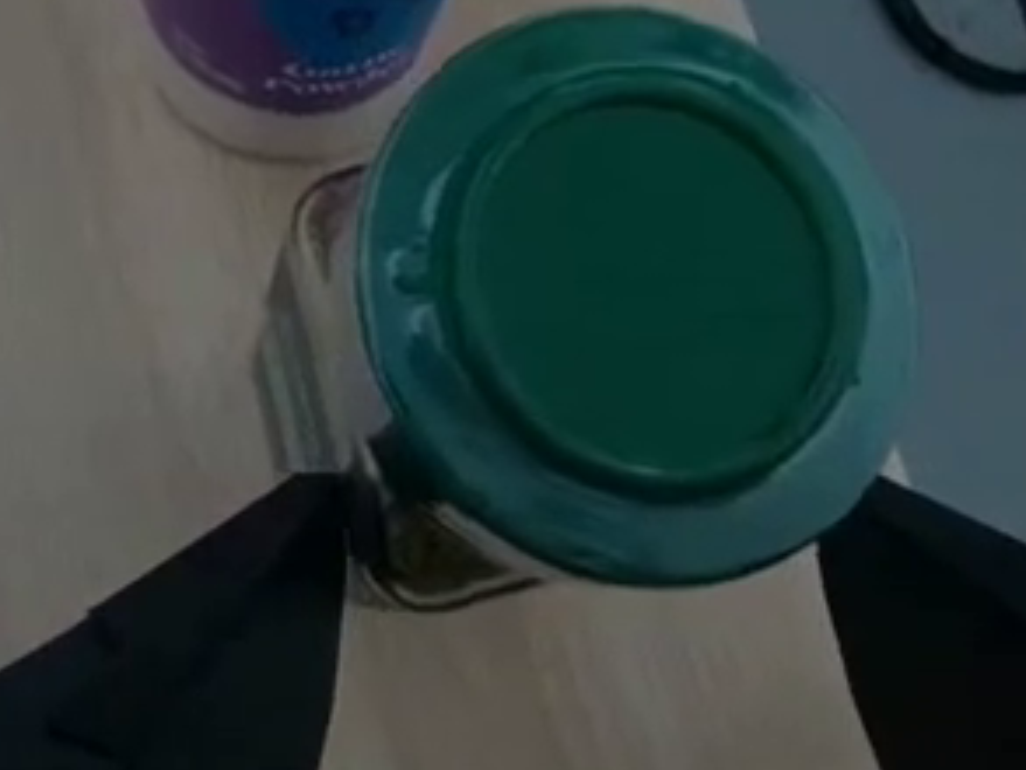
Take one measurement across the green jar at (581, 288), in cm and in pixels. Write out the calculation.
True span: about 4.2 cm
Edge pixels: (556, 17), (609, 581)
Span in pixels = sqrt((609 - 556)^2 + (581 - 17)^2) = 566 px
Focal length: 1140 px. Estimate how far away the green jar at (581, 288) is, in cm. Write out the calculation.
Distance from the camera = focal length * true span / span in pixels = 1140 * 4.2 / 566 = 8.5 cm
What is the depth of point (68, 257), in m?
0.331
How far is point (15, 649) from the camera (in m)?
0.306
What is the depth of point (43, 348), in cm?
32.4
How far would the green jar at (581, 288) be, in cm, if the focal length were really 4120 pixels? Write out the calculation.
Distance from the camera = focal length * true span / span in pixels = 4120 * 4.2 / 566 = 30.6 cm
